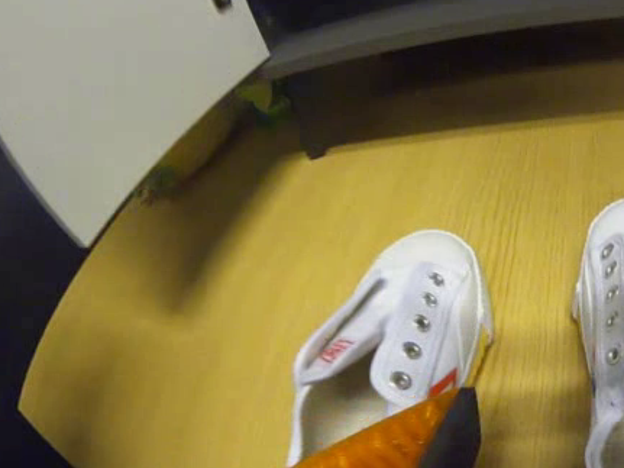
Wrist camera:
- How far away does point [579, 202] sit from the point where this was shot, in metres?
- Around 0.281 m
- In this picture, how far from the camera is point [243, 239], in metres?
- Around 0.458 m
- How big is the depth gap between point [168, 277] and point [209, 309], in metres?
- Around 0.074 m
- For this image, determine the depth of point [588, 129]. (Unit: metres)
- Around 0.327 m
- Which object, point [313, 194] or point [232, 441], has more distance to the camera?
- Point [313, 194]
